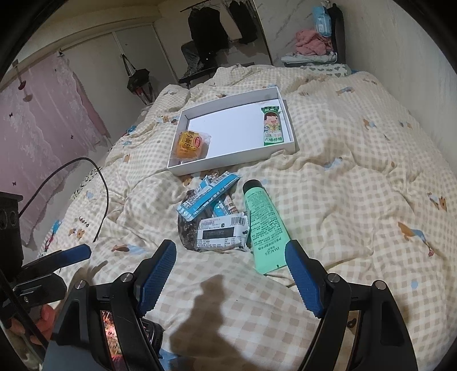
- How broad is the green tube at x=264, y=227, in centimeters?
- About 4.2 cm
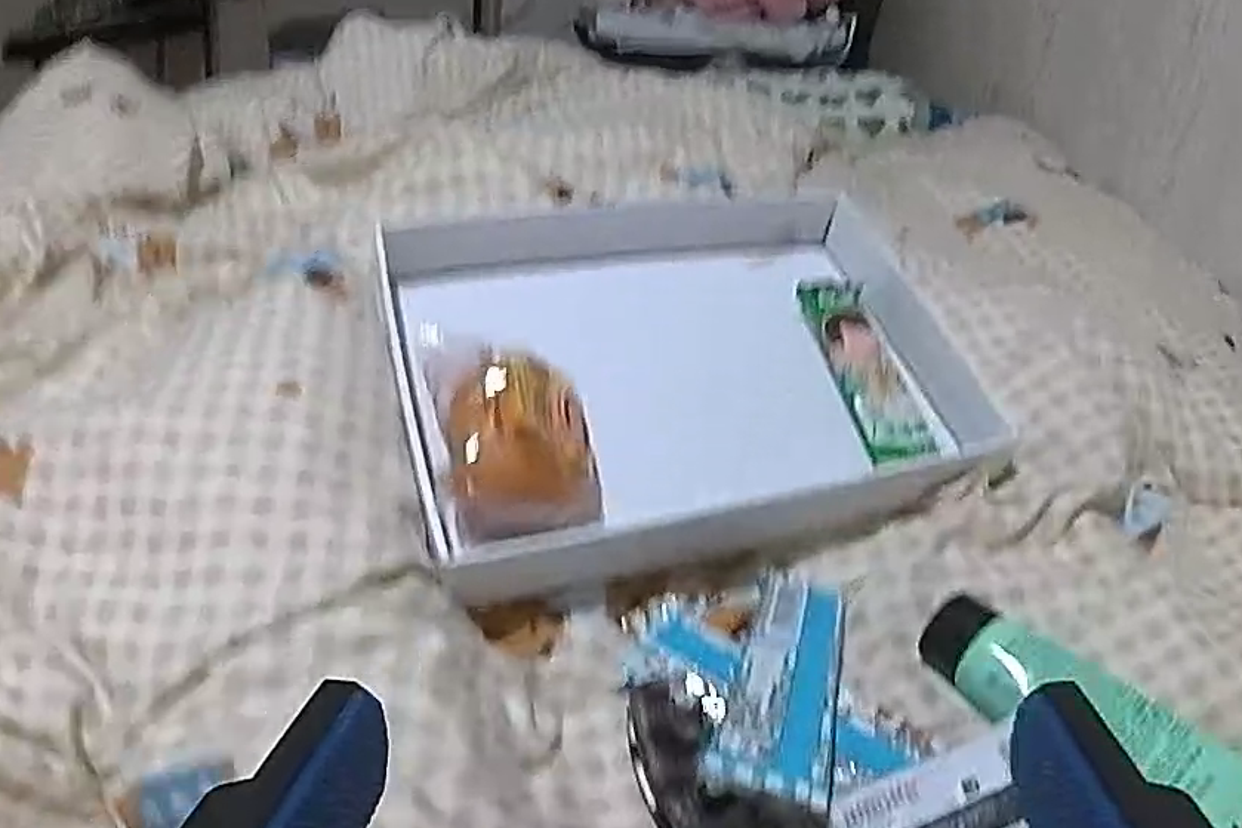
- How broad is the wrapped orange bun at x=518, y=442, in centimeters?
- About 6.0 cm
